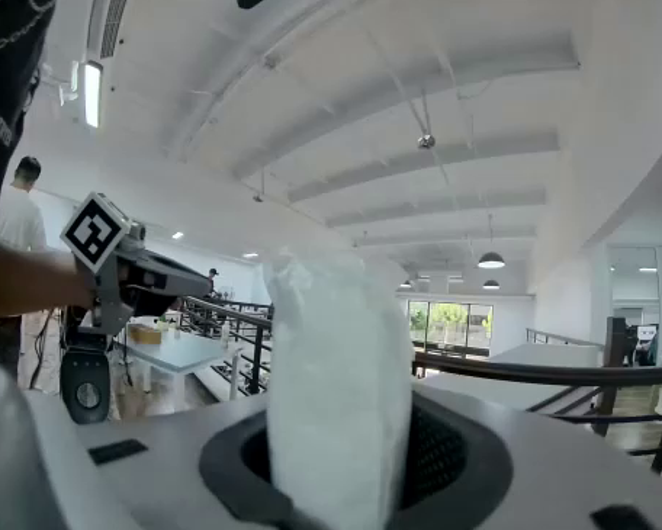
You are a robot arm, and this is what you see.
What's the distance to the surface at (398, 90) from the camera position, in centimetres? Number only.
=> 205.9
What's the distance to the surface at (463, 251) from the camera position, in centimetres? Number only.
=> 577.4
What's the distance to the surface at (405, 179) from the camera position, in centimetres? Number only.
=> 384.2
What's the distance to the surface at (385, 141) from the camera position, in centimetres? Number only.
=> 304.9
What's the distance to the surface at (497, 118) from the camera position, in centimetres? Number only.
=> 204.9
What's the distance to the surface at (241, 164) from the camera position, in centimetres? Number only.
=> 402.1
